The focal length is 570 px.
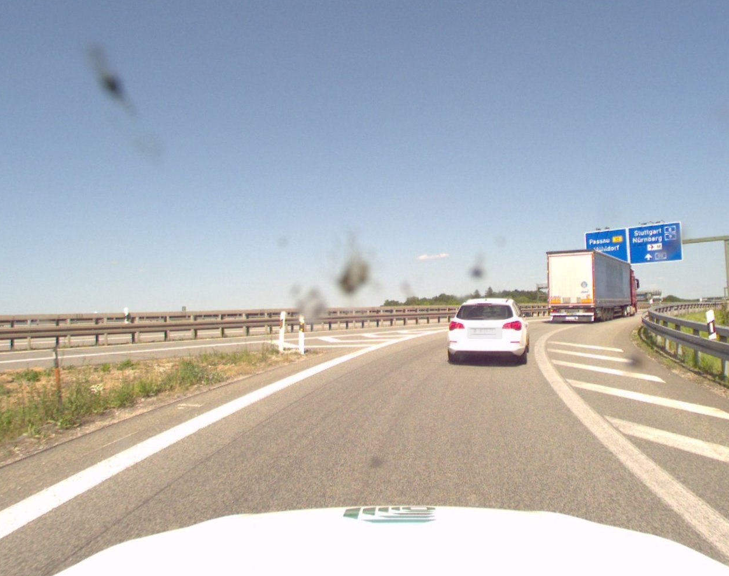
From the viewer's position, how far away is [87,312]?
19562 millimetres

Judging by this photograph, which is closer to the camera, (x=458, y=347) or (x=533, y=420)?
(x=533, y=420)

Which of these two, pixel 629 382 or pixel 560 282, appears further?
pixel 560 282

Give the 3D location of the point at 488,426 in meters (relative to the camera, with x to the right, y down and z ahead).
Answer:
(1.47, 1.61, 6.62)

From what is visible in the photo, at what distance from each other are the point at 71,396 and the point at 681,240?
62.8m

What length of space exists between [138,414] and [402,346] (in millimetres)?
10541

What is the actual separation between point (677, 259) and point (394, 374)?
5710 centimetres

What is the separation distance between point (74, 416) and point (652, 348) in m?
15.1

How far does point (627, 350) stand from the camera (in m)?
15.7

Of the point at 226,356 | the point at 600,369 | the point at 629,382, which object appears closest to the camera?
the point at 629,382

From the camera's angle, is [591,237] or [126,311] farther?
[591,237]

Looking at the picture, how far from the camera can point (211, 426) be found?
21.7ft

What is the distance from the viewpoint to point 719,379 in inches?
410

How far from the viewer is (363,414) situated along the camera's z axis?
7349 mm

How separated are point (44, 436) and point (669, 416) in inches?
290

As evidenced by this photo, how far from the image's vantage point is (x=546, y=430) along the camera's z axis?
6422 mm

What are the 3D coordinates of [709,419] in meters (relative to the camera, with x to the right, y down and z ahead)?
(4.36, 1.63, 6.97)

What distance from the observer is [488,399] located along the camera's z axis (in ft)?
27.1

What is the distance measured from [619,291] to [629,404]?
104 feet

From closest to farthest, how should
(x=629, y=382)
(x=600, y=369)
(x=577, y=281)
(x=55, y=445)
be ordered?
(x=55, y=445)
(x=629, y=382)
(x=600, y=369)
(x=577, y=281)

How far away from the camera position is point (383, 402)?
814 cm

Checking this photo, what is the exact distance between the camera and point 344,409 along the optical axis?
761cm

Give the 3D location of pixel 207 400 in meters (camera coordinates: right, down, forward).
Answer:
(-2.24, 1.60, 8.22)
